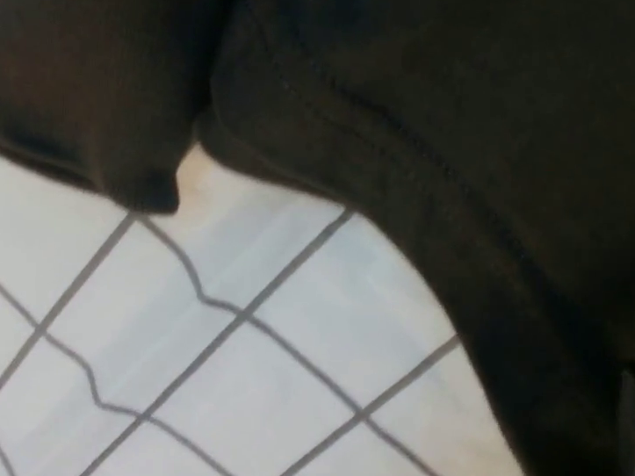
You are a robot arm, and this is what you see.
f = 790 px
Compute the depth of the point at (68, 255) in camera coordinates.
1) 21.0 centimeters
2) 12.6 centimeters
3) 7.6 centimeters

1)

More than 6 centimeters between the camera and the point at (119, 60)?
1) Yes
2) No

1)

Depth to the point at (514, 146), please.
1) 29.4 centimeters
2) 15.5 centimeters

2)

